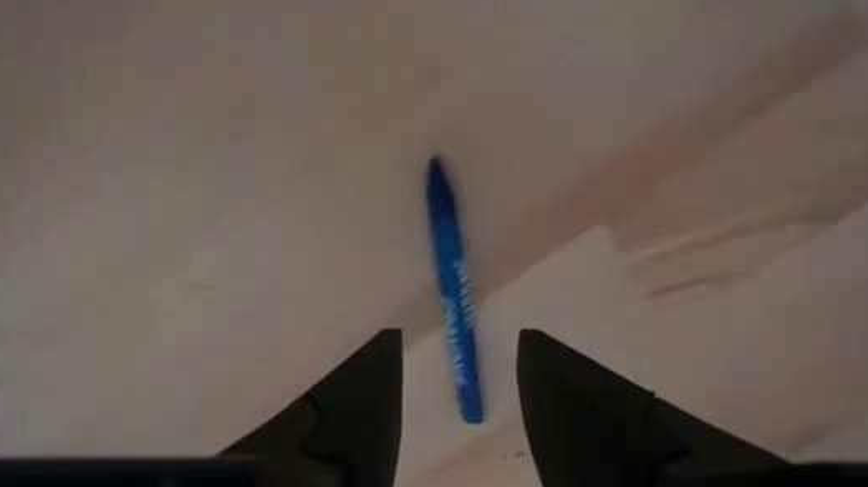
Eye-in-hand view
What is the forward (approach-axis) distance from the jaw tips to the blue crayon? Answer in centimeters. 4.5cm from the fingertips.
